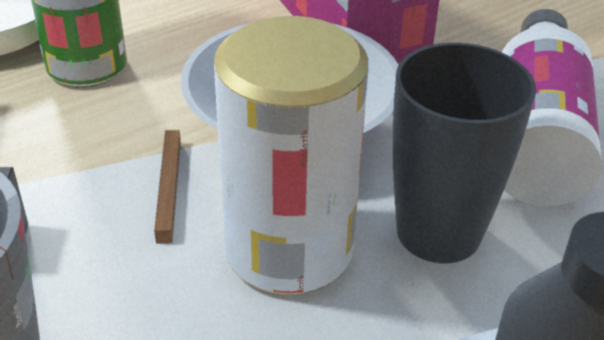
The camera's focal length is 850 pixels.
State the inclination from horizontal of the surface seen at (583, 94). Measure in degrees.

35°.

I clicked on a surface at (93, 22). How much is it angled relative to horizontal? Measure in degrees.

90°.

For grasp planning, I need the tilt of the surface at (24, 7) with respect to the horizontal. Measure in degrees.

0°.

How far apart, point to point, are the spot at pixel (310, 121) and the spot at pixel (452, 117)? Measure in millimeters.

65 millimetres.

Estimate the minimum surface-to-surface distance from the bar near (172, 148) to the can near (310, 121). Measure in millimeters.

28 millimetres.

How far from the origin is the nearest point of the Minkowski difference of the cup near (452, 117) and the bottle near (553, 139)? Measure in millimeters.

14 millimetres.

